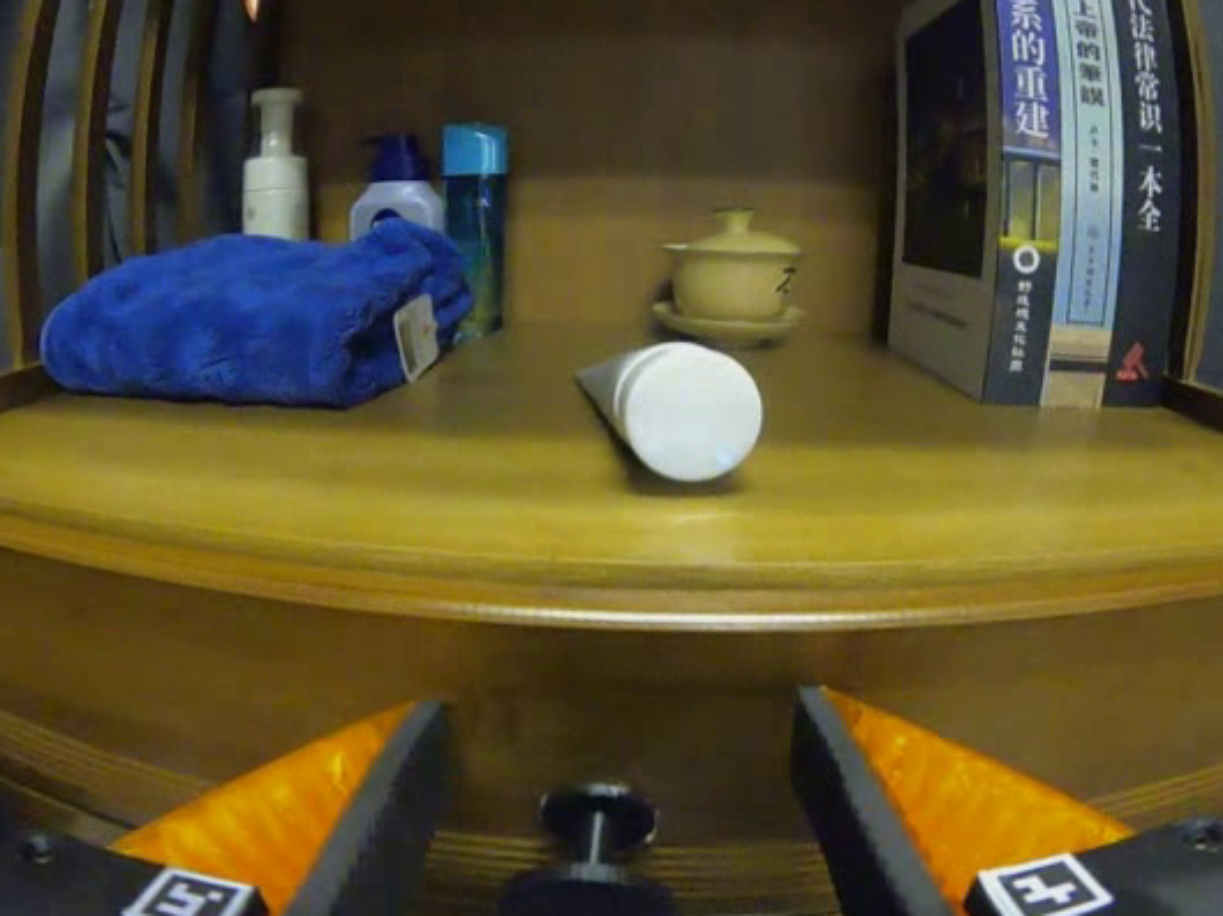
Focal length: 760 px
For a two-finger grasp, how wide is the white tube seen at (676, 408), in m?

Maybe 0.041 meters.

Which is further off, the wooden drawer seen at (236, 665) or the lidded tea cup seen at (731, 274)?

That's the lidded tea cup.

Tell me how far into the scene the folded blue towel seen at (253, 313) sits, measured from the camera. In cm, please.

About 25.5 centimeters from the camera.

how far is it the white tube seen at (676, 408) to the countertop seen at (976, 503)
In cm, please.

8.7 centimeters

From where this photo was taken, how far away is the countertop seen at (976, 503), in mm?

About 189 millimeters.

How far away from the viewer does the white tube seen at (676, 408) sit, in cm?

Roughly 19.7 centimeters from the viewpoint.

